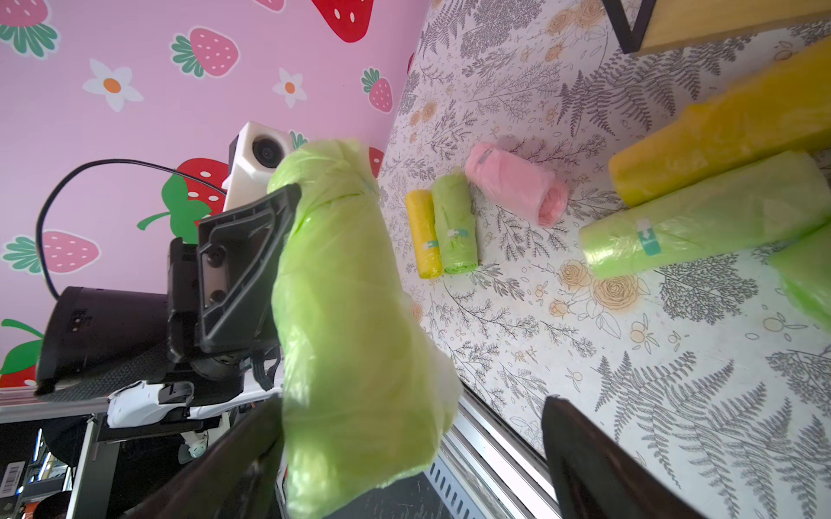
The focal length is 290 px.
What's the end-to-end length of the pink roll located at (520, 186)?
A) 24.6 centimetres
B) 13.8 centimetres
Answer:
B)
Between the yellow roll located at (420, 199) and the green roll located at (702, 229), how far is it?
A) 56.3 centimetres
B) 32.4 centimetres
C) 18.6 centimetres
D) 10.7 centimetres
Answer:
B)
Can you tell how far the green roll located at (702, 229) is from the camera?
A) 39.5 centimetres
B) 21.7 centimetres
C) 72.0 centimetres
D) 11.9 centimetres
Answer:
B)
